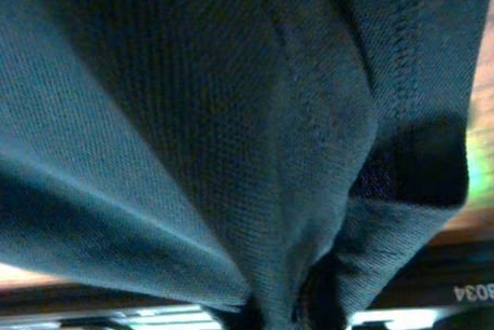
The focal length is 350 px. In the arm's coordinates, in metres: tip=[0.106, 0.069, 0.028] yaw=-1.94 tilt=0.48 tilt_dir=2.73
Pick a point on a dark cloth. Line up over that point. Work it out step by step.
Dark cloth: at (203, 134)
Spot straight below the gripper: (286, 178)
Offset right in the picture ≈ -0.016 m
Offset up in the picture ≈ 0.049 m
Picture right, in the arm's axes = (cos(yaw), sin(yaw)) = (cos(-1.94), sin(-1.94)) = (-0.361, -0.933)
Picture up, in the arm's axes = (-sin(yaw), cos(yaw)) = (0.933, -0.361)
Move = offset right × picture right + offset up × picture up = -0.016 × (-0.361, -0.933) + 0.049 × (0.933, -0.361) = (0.051, -0.003) m
New position = tip + move = (0.106, 0.069) + (0.051, -0.003) = (0.157, 0.066) m
Distance to move = √(0.051² + (-0.003)²) = 0.051 m
Lined up before the move (within 0.02 m)? 0.051 ≥ 0.02, so no
